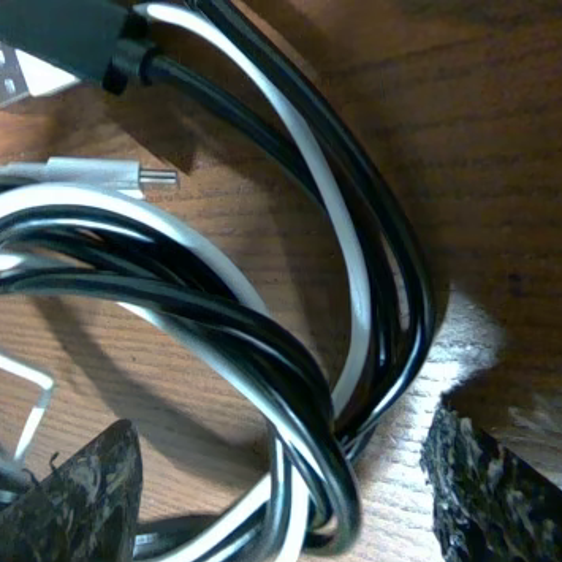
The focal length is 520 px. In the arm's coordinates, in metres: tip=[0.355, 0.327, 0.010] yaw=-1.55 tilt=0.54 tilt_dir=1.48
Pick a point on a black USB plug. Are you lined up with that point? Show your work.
Black USB plug: pixel (83, 34)
Where the gripper would land: (272, 471)
Gap right in the image ≈ -0.042 m
Gap up in the image ≈ 0.075 m
Image right, in the arm's axes = (cos(yaw), sin(yaw)) = (cos(-1.55), sin(-1.55)) = (0.021, -1.000)
Image up, in the arm's axes = (-sin(yaw), cos(yaw)) = (1.000, 0.021)
Move = gap right × image right + gap up × image up = -0.042 × (0.021, -1.000) + 0.075 × (1.000, 0.021) = (0.074, 0.044) m
New position = tip + move = (0.355, 0.327) + (0.074, 0.044) = (0.429, 0.371) m
Length of the move = √(0.074² + 0.044²) = 0.086 m
Lined up (within 0.02 m)? 0.086 ≥ 0.02, so no
